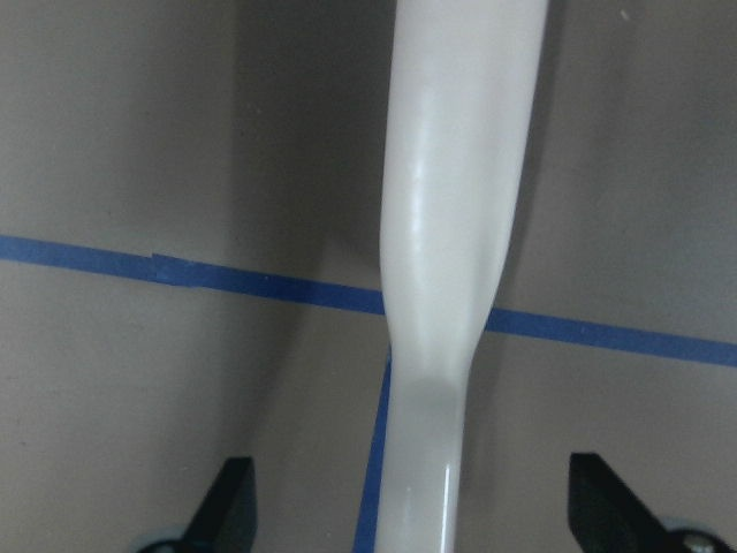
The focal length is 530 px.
(1) What is the distance between the camera and the point at x=469, y=356?
[1] 0.366 m [2] 0.157 m [3] 0.240 m [4] 0.558 m
Solution: [2] 0.157 m
(2) What's the camera depth reading for the point at x=441, y=325?
[1] 0.151 m [2] 0.085 m
Solution: [1] 0.151 m
(3) So how far is the point at x=469, y=356 from the point at x=522, y=19?
[1] 0.164 m [2] 0.092 m
Solution: [2] 0.092 m
(4) Which has the larger depth value, the point at x=177, y=115 or the point at x=297, y=459?
[1] the point at x=177, y=115 [2] the point at x=297, y=459
Solution: [2] the point at x=297, y=459
